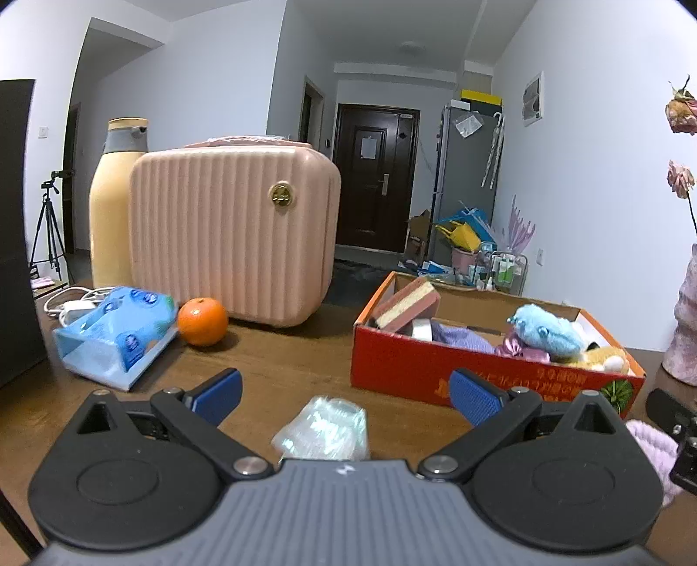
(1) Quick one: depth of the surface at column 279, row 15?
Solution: 2039 mm
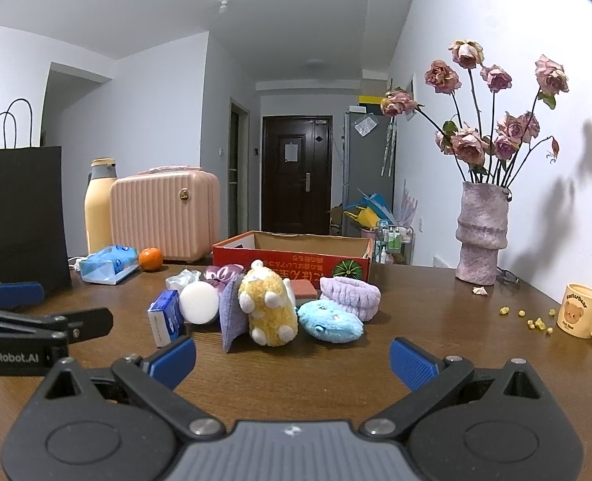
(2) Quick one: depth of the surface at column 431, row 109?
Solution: 1669 mm
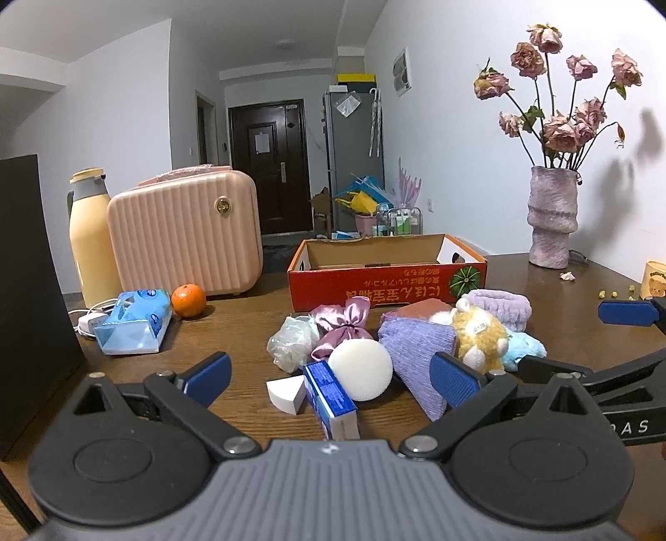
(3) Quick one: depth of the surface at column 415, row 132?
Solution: 2039 mm
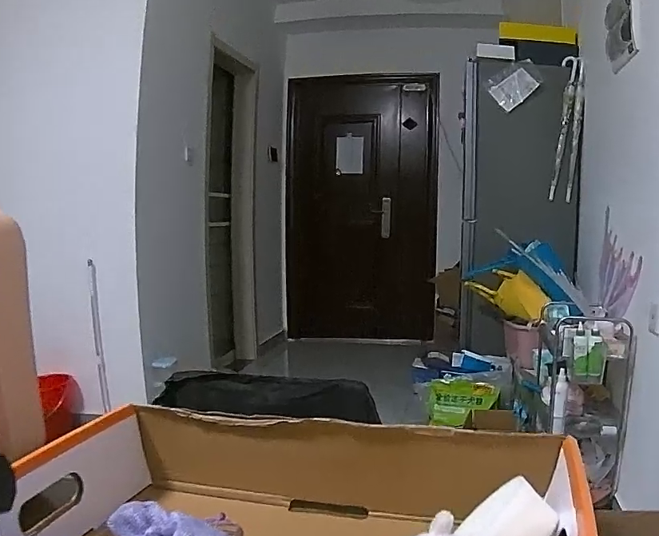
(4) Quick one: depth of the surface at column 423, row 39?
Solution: 4465 mm
